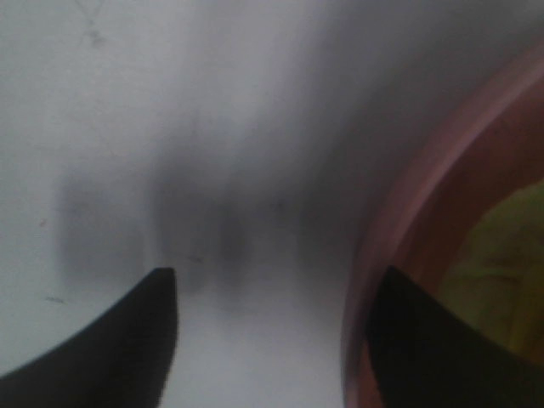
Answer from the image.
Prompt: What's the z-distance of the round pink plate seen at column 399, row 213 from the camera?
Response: ~0.121 metres

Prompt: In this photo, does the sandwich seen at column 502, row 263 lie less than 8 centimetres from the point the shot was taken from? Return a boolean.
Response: false

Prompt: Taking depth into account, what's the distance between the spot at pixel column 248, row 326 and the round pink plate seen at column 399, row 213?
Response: ~0.061 metres

